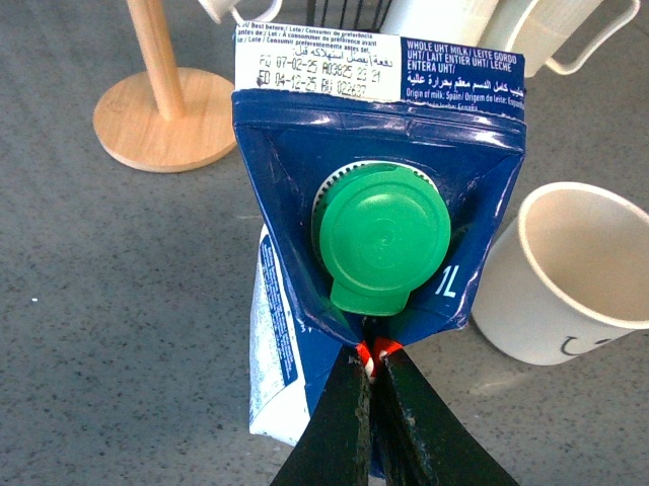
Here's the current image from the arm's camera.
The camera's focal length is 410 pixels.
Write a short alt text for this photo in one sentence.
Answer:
A gripper in front of a blue milk carton with a green cap, with white mugs nearby.
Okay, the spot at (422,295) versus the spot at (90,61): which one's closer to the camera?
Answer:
The spot at (422,295)
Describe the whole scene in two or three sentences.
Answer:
A dark blue one-liter milk carton with a green cap stands in the middle of a speckled gray surface, with the black gripper and its red-marked tips in front of it. A white mug sits to the right, and more white mugs are at the top of the view. A round wooden base with an upright post stands at the upper left.
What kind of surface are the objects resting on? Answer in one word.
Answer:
Countertop
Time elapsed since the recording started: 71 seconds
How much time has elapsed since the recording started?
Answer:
71 seconds
